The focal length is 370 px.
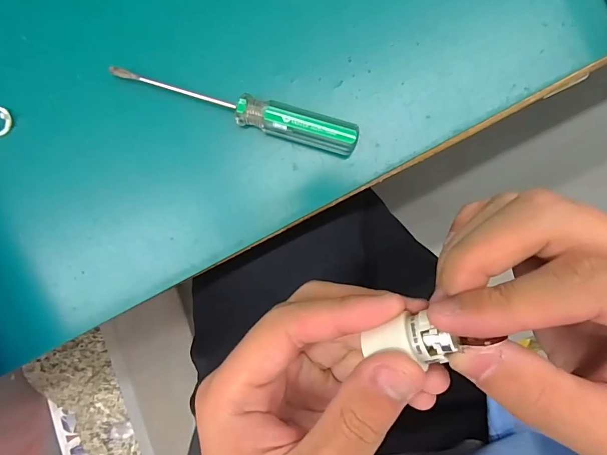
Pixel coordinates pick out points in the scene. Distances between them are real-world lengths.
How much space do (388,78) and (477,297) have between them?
0.366 ft

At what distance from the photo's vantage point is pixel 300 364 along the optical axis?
0.16 meters

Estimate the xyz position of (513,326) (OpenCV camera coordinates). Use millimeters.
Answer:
(63, 30, 111)

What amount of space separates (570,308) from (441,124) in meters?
0.10

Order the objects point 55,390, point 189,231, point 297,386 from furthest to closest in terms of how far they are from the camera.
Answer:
point 55,390
point 189,231
point 297,386

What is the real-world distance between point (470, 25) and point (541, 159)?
77.8 centimetres

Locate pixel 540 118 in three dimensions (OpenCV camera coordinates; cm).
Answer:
(50.2, -23.2, 78.8)

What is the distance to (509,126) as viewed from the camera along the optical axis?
0.83 m

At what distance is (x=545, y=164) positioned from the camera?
0.81m

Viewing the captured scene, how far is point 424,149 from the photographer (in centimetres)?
18.0

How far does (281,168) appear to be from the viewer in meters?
0.18

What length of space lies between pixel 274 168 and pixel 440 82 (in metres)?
0.09

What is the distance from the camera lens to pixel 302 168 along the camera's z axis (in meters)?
0.18

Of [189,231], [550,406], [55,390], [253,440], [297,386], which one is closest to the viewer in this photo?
[550,406]

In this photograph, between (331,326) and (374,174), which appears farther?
(374,174)

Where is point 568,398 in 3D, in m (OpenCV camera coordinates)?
(0.082, 0.052, 0.114)

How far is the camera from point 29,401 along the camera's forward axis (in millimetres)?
862

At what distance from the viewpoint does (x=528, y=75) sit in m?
0.18

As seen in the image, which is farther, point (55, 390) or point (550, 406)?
point (55, 390)

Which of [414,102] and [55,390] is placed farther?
[55,390]

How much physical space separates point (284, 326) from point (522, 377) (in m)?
0.08

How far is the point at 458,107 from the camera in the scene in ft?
0.58
